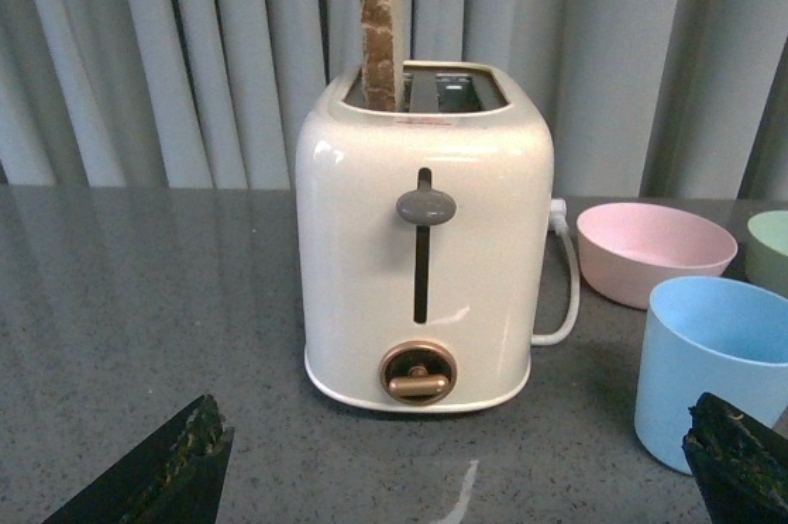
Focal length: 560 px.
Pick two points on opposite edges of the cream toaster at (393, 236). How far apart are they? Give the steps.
Physical size ≈ 12.1 cm
Edge pixels: (299, 236), (544, 236)
Apparent size = 544 - 299 = 245 px
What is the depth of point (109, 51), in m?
0.599
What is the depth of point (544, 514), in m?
0.266
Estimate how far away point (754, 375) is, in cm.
23.9
